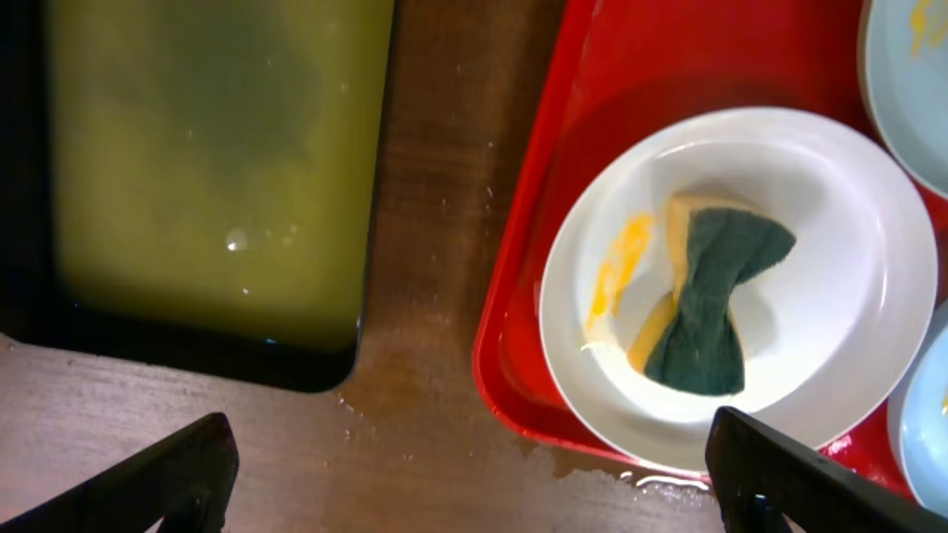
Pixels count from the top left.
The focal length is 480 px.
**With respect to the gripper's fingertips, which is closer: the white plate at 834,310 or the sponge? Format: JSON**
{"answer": "sponge"}

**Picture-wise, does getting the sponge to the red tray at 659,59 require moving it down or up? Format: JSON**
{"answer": "up"}

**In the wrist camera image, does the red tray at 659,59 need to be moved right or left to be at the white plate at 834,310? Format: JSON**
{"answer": "right"}

